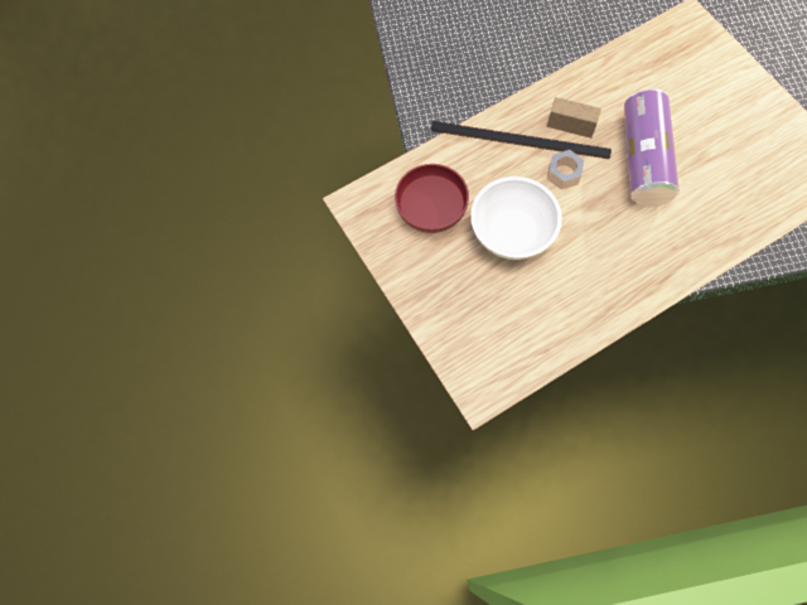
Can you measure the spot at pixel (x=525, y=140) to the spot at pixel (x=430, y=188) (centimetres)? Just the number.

13.4

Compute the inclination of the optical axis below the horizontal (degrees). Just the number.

69

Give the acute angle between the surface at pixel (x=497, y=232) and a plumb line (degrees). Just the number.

89

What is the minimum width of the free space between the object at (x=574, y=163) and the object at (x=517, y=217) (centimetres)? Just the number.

3.4

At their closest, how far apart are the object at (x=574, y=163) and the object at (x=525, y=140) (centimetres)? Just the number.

0.9

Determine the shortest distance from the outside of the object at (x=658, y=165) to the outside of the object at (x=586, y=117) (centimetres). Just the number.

2.9

